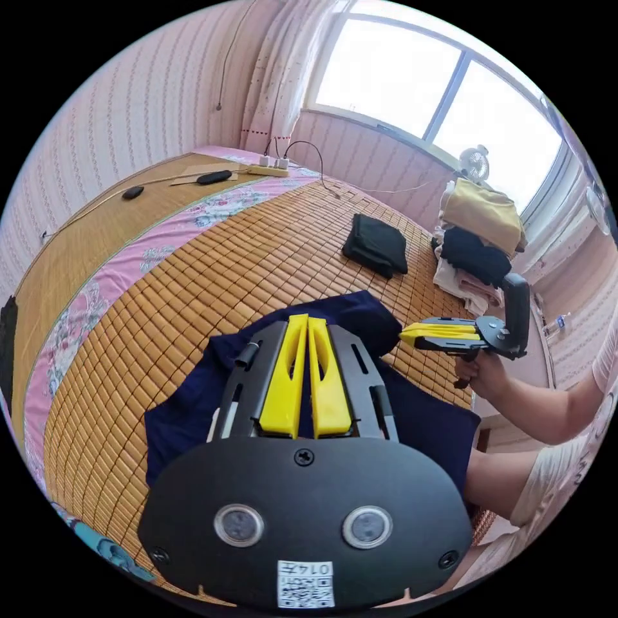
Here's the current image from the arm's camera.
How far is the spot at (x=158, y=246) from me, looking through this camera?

Approximately 46.5 centimetres.

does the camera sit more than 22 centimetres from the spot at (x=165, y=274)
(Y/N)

Y

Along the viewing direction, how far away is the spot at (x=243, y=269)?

Estimated at 49.0 centimetres.

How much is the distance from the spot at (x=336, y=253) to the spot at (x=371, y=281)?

Around 15.9 centimetres, point to point.

